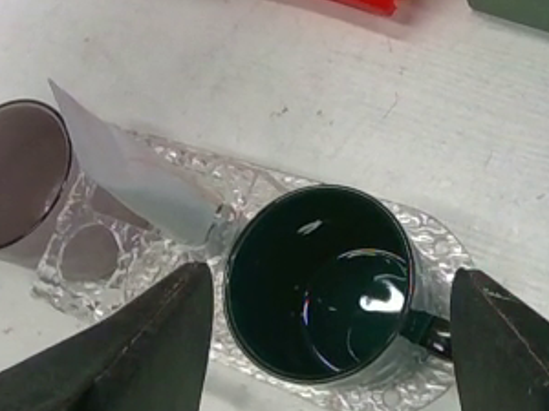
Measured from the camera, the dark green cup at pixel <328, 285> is 0.39 m away.
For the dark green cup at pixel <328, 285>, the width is 0.09 m.
